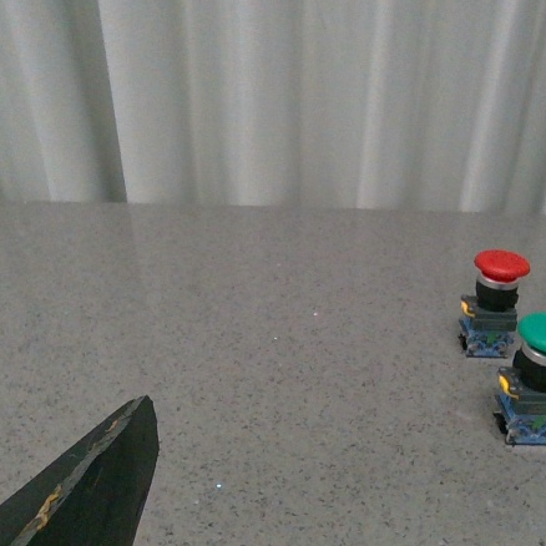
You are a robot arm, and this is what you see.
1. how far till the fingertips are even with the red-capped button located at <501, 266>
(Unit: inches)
9.3
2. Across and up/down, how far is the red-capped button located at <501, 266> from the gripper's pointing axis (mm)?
132 right, then 85 down
